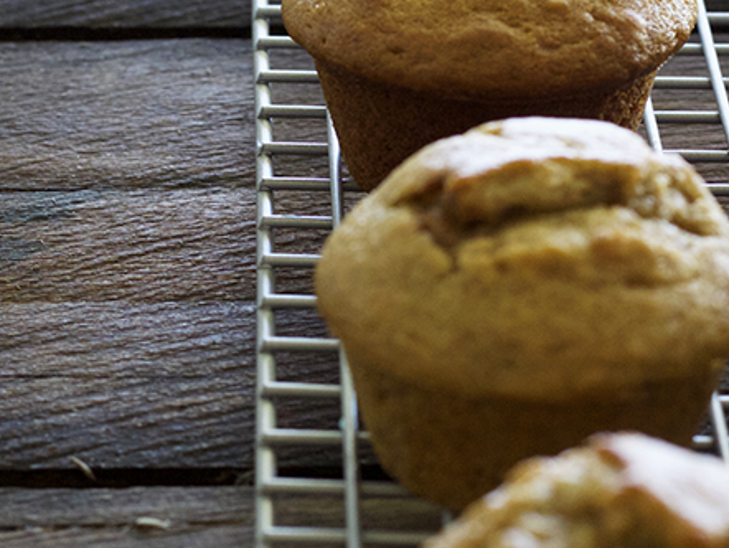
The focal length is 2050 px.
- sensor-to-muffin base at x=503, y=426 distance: 340 millimetres.
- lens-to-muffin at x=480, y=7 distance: 385 millimetres.
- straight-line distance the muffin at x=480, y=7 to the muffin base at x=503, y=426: 92 millimetres.
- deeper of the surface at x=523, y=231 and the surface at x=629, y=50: The surface at x=629, y=50.
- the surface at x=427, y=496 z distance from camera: 359 millimetres.
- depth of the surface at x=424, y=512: 363 millimetres.
